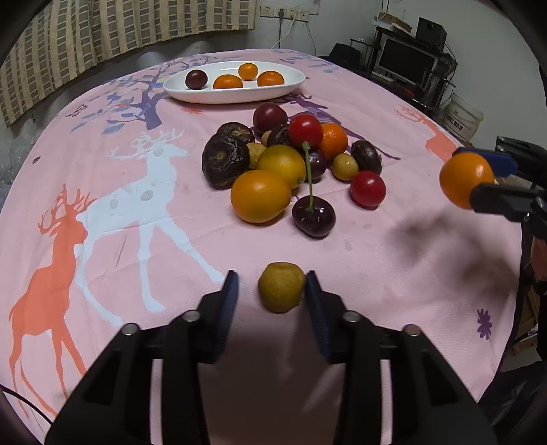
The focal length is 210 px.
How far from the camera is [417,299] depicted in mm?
119

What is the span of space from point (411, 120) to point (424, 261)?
0.333 meters

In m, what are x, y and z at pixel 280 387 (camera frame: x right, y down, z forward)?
(0.005, 0.087, 0.089)

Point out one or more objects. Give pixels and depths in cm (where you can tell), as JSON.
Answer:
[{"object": "red tomato", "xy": [368, 188], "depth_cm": 15.7}, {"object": "small yellow-green fruit", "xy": [281, 287], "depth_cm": 10.6}, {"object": "pink deer tablecloth", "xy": [137, 212], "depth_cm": 15.1}, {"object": "monitor", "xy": [407, 62]}, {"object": "white plate", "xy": [236, 98], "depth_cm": 24.5}, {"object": "orange", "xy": [467, 180]}]

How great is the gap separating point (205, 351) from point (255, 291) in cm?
6.2

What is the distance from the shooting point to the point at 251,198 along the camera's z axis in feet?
0.436

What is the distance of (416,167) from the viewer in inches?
8.59

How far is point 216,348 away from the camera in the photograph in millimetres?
67

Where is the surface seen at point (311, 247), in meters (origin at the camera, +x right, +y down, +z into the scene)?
(0.029, 0.015, 0.144)

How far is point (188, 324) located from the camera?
0.071 meters

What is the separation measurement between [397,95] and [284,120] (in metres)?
1.019

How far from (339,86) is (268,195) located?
1.334ft

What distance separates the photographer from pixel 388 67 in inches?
40.34

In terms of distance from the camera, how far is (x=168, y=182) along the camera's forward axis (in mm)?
174

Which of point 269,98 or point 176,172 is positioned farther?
point 269,98

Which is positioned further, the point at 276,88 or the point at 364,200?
the point at 276,88

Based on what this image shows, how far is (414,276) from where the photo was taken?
13.1 centimetres

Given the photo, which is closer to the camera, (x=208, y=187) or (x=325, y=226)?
(x=325, y=226)
